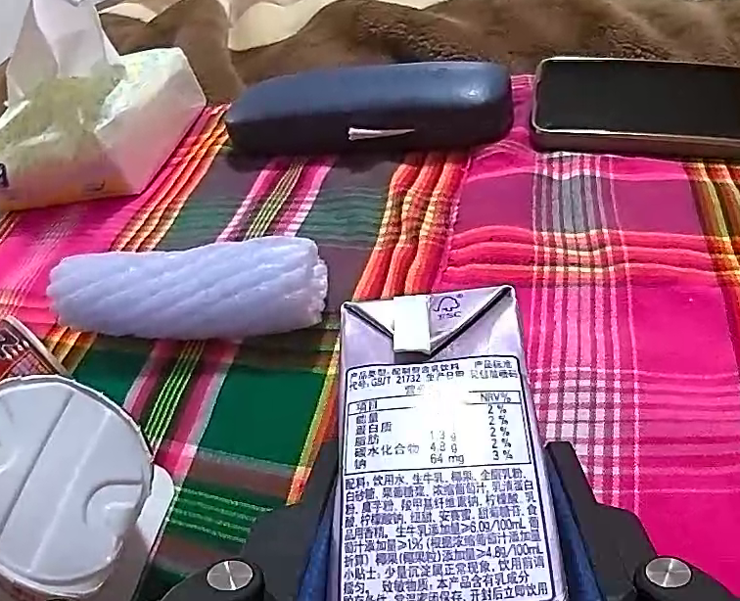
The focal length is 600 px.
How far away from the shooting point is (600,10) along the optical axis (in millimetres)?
410

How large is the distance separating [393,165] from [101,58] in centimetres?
18.2

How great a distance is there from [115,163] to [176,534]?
21.1cm

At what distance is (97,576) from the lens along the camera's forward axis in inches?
4.09

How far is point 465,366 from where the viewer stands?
107mm

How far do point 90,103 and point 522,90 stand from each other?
231 mm

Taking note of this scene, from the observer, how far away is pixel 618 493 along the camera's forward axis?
138 millimetres

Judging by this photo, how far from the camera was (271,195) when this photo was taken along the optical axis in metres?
0.27

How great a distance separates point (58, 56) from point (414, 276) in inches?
9.99

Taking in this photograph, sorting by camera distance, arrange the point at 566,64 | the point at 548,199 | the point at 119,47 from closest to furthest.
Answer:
the point at 548,199 < the point at 566,64 < the point at 119,47

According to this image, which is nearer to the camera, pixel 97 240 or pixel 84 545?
pixel 84 545

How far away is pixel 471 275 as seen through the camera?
20.5 centimetres

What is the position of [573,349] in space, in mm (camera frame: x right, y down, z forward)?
(60, 15, 172)

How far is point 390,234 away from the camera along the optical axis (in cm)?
23.2

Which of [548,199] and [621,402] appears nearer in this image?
[621,402]

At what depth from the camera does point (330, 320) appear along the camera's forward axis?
0.681 ft

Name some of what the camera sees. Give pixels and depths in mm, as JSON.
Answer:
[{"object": "phone", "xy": [689, 109], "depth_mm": 238}, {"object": "purple drink carton", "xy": [444, 456], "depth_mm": 96}, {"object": "white yogurt cup", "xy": [48, 495], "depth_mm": 106}]

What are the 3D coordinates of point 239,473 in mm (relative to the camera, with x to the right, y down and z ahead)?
(-39, 51, 171)
